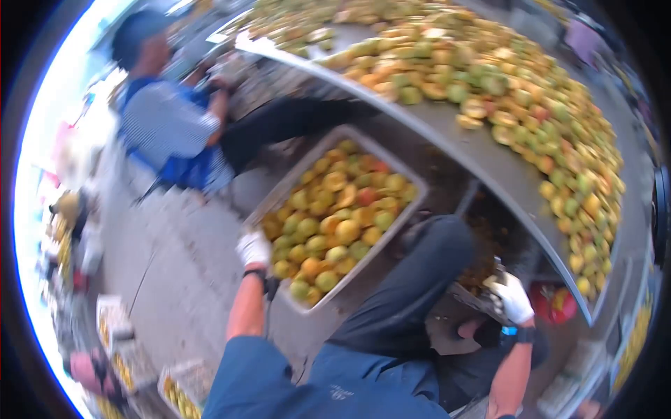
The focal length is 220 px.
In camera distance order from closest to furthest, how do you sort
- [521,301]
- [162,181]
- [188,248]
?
[521,301], [162,181], [188,248]

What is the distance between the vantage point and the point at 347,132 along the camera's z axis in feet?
2.17

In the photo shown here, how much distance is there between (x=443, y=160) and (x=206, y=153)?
2.962 ft

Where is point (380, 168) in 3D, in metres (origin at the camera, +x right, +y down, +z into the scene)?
(0.116, -0.147, 0.648)

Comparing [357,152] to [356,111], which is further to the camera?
[356,111]

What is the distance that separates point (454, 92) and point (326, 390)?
70.8 cm

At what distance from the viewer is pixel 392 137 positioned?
91.6cm

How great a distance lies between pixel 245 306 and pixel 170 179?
0.58 meters

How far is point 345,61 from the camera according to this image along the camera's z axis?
52.8cm

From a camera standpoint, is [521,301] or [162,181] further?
[162,181]

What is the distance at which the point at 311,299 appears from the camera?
22.61 inches

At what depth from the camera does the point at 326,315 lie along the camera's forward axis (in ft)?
2.62

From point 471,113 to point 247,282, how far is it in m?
0.70

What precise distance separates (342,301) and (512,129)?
816mm

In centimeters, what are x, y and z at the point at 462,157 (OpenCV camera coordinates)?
(27.2, -13.3, 41.9)

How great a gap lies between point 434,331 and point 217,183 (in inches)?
39.69

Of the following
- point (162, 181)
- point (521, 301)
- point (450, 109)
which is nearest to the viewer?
point (521, 301)

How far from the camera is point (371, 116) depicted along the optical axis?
0.94 m

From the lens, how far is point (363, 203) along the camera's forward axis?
2.005 ft

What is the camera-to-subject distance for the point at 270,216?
0.66m

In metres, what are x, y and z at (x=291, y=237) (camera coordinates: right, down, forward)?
(-0.155, 0.065, 0.635)

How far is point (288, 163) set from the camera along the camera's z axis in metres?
0.94
